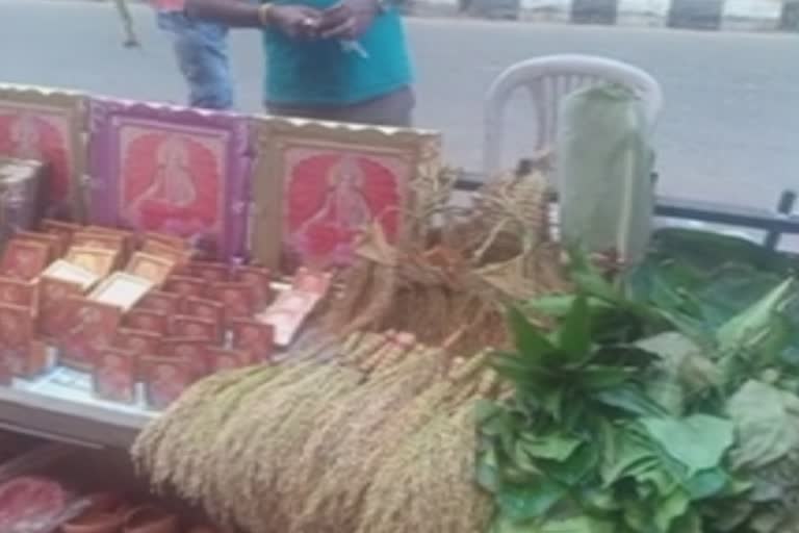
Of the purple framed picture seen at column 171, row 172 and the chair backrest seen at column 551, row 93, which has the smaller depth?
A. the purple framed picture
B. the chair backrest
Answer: A. the purple framed picture
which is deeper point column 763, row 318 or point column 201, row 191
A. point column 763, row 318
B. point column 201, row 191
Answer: B. point column 201, row 191
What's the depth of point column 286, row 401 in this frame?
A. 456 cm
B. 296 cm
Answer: B. 296 cm
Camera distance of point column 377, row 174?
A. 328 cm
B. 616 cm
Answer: A. 328 cm
